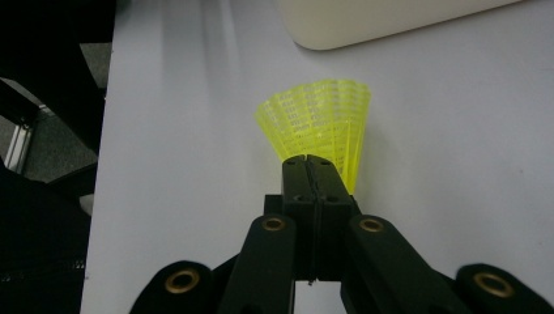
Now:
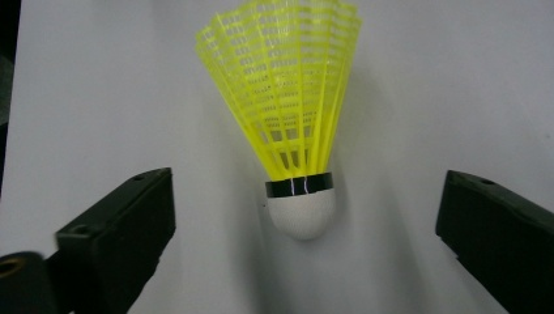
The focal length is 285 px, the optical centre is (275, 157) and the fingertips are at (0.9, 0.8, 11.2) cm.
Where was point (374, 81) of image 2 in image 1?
[383, 134]
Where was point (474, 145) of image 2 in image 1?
[465, 179]
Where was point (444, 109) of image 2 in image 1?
[438, 153]
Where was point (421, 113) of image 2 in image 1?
[420, 156]
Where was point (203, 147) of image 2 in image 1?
[252, 187]
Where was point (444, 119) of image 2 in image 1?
[439, 161]
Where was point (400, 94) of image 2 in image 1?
[403, 143]
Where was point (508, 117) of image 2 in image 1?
[489, 157]
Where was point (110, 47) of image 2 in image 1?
[177, 115]
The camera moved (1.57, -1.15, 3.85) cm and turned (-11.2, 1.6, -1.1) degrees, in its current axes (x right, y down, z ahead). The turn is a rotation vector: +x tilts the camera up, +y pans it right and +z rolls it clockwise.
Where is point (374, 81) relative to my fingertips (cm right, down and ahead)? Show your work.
In image 1: (383, 134)
Lens distortion: small
Corrected for the turn = (383, 134) rotated by (11.2, -1.6, 1.1) degrees = (379, 79)
Disparity in x = 379 - 374 = 5 px, too small to triangulate
Depth by eye ≈ 13.8 cm
Right of the camera = (x - centre x) * depth / focal length = (374 - 275) * 13.8 / 285 = 4.8 cm
Down from the camera = (y - centre y) * depth / focal length = (81 - 157) * 13.8 / 285 = -3.7 cm
Offset = (right, down, depth) - fingertips = (4.8, -3.7, 13.8) - (0.9, 0.8, 11.2) = (3.9, -4.5, 2.6) cm
Is that point where the fingertips would close? no
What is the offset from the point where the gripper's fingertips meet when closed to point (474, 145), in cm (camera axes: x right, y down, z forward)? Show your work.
In image 1: (465, 179)
Lens distortion: small
Corrected for the turn = (465, 179) rotated by (11.2, -1.6, 1.1) degrees = (454, 127)
Disparity in x = 454 - 474 = -20 px
Pixels from centre = 454 - 275 = 179 px
Depth = (focal length * move right - pixels from centre * move ahead) / disparity = (285 * 1.57 - 179 * 3.85) / (-20) = (447.45 - 689.15) / (-20) = -241.7 / (-20) = 12.1 cm
Right of the camera ≈ 8.6 cm
Down from the camera ≈ -0.5 cm
Offset = (right, down, depth) - fingertips = (8.6, -0.5, 12.1) - (0.9, 0.8, 11.2) = (7.7, -1.3, 0.9) cm
Is that point where the fingertips would close? no
